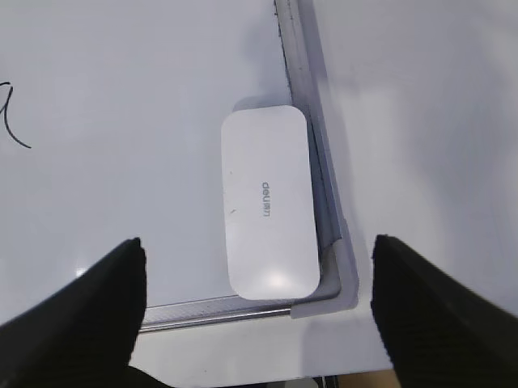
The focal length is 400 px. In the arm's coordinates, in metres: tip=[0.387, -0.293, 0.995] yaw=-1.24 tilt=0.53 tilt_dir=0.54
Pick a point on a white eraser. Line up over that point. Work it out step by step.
White eraser: at (266, 202)
Where the gripper would land: (278, 236)
Offset right in the picture ≈ -0.008 m
Offset up in the picture ≈ 0.023 m
Picture right, in the arm's axes = (cos(yaw), sin(yaw)) = (cos(-1.24), sin(-1.24)) = (0.325, -0.946)
Picture up, in the arm's axes = (-sin(yaw), cos(yaw)) = (0.946, 0.325)
Move = offset right × picture right + offset up × picture up = -0.008 × (0.325, -0.946) + 0.023 × (0.946, 0.325) = (0.019, 0.015) m
New position = tip + move = (0.387, -0.293) + (0.019, 0.015) = (0.406, -0.278) m
Length of the move = √(0.019² + 0.015²) = 0.024 m
Lined up before the move (within 0.02 m)? 0.024 ≥ 0.02, so no
